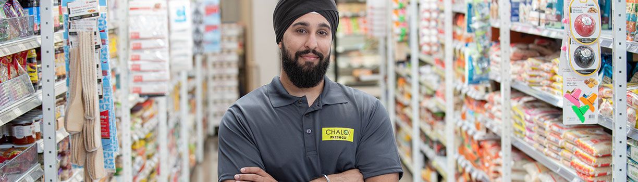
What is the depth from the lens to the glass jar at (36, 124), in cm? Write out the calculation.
Edges: (31, 111), (42, 138)
Real size across the view ≈ 13.2 cm
Size in the image = √((42 − 31)² + (138 − 111)²) = 29 px
Focal length ≈ 710 px
Distance = focal length × real size ÷ size in the image = 710 × 13.2 ÷ 29 = 323.2 cm
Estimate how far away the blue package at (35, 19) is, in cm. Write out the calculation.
Edges: (24, 8), (36, 32)
Real size across the view ≈ 12.1 cm
Size in the image = √((36 − 24)² + (32 − 8)²) = 27 px
Distance = focal length × real size ÷ size in the image = 710 × 12.1 ÷ 27 = 318.2 cm
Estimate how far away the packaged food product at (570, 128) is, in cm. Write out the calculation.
Edges: (547, 127), (602, 130)
Real size across the view ≈ 28.0 cm
Size in the image = √((602 − 547)² + (130 − 127)²) = 55 px
Distance = focal length × real size ÷ size in the image = 710 × 28.0 ÷ 55 = 361.5 cm
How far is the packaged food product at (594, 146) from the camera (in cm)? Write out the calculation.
Edges: (576, 146), (612, 143)
Real size across the view ≈ 16.4 cm
Size in the image = √((612 − 576)² + (146 − 143)²) = 36 px
Distance = focal length × real size ÷ size in the image = 710 × 16.4 ÷ 36 = 323.4 cm
